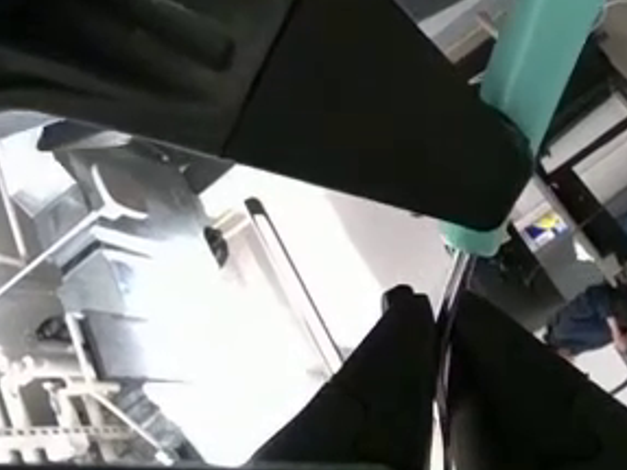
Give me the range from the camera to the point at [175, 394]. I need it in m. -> 3.71
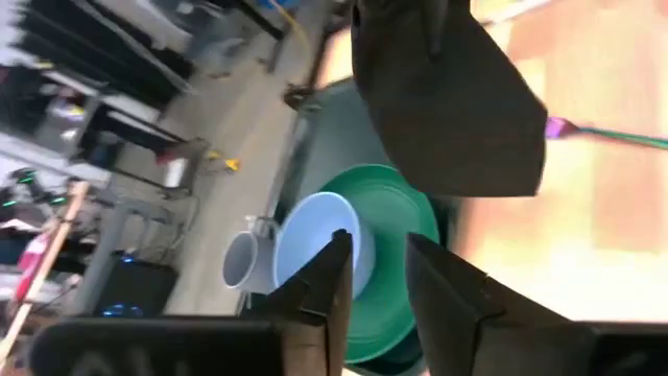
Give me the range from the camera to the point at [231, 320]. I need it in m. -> 0.04
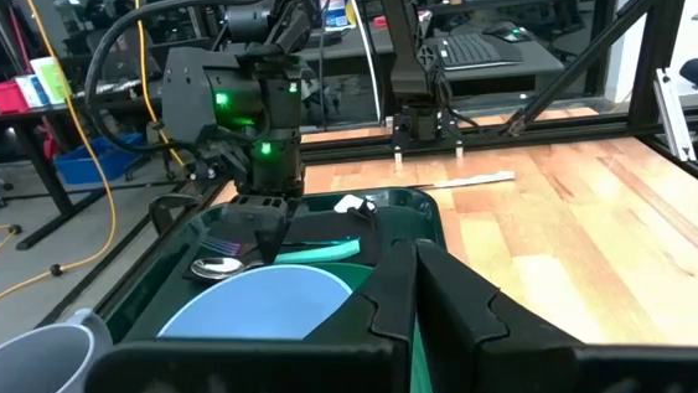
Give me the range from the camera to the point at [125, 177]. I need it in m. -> 3.05
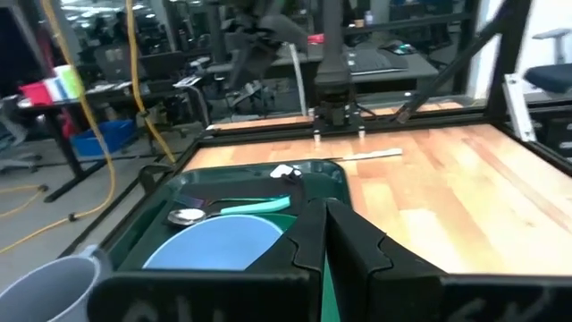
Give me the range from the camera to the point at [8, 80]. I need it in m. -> 3.10
